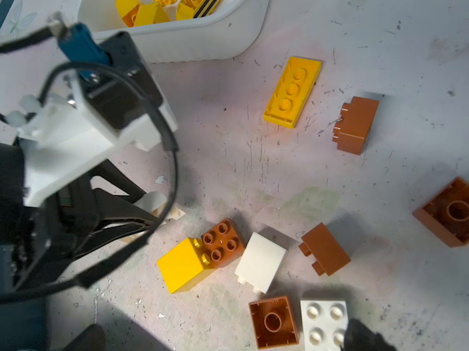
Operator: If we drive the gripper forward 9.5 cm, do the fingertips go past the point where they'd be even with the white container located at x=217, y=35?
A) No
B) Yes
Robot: A) No
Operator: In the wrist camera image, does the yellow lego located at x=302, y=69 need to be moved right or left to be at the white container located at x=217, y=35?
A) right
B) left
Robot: B) left
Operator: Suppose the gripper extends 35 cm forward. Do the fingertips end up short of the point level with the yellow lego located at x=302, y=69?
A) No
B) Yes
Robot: A) No
